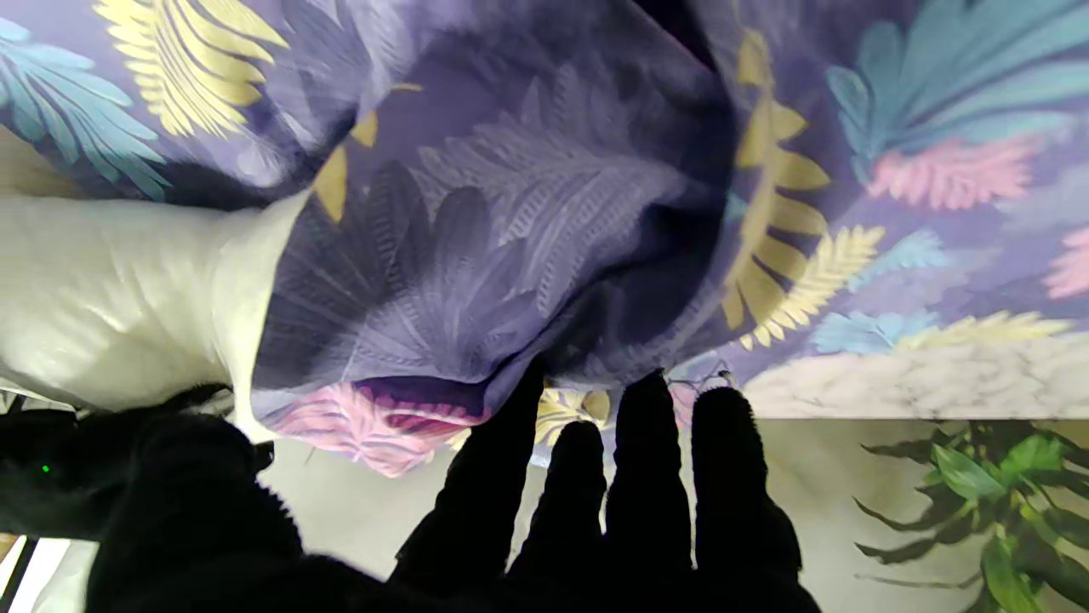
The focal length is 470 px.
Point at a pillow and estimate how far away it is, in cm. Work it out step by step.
Position in the image: (118, 289)
Opposite edges: (134, 407), (151, 202)
Apparent size = sqrt((151 - 134)^2 + (407 - 202)^2) = 206 px
Actual size: about 9.4 cm
Depth = focal length * actual size / apparent size = 470 * 9.4 / 206 = 21.4 cm
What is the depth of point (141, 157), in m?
0.21
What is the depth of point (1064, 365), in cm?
32.8
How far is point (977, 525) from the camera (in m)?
0.56
